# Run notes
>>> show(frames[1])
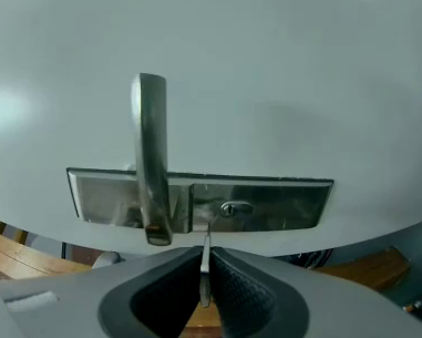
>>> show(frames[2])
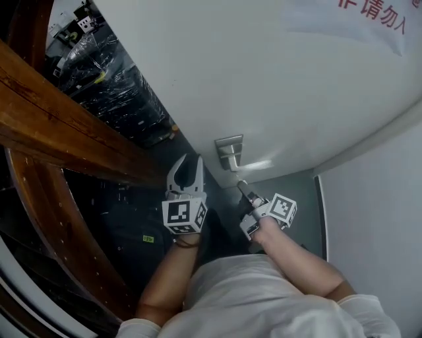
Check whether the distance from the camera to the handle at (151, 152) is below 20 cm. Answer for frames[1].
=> Yes.
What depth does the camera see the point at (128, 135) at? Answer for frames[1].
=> It's about 16.2 cm away.
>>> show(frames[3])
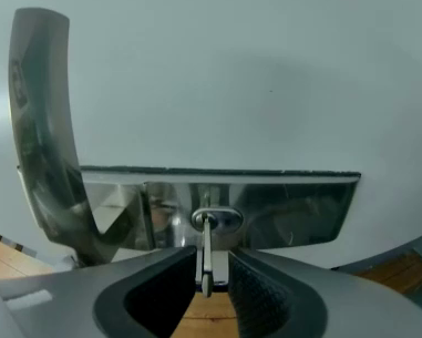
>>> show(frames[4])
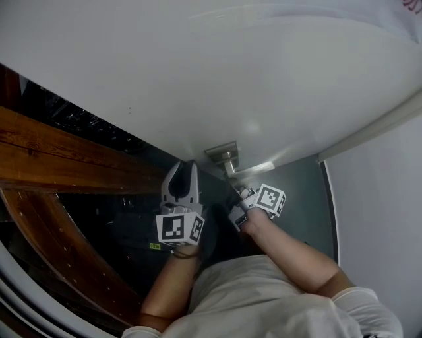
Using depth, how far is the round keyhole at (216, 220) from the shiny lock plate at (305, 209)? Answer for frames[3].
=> roughly 7.5 cm
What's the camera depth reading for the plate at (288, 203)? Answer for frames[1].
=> Roughly 19.4 cm.
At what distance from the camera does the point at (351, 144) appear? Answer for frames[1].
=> 18.1 cm or so.
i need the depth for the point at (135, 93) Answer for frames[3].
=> Somewhere near 10.2 cm.
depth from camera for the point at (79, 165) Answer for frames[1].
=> Depth: 16.9 cm.
